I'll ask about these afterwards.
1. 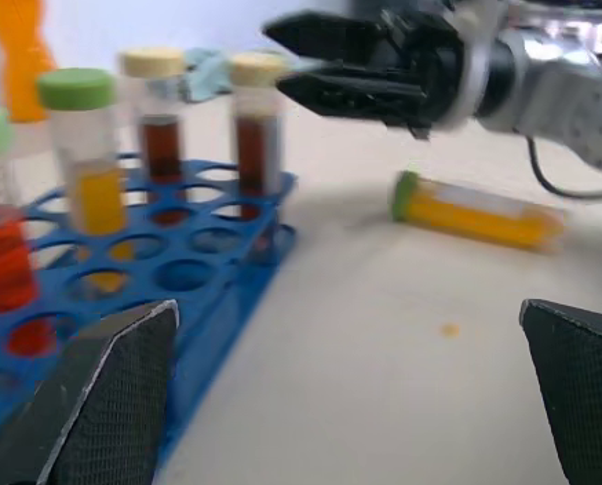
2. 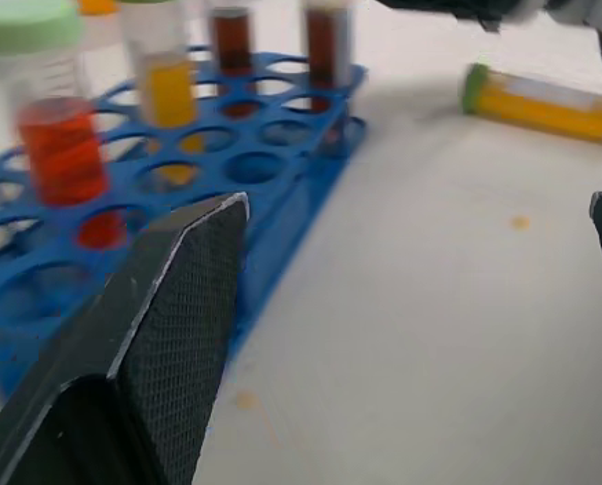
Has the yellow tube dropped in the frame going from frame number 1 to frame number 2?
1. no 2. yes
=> 1
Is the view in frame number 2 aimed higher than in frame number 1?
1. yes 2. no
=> 2
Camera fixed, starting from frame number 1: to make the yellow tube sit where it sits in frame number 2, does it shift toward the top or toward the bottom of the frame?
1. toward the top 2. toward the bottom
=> 1
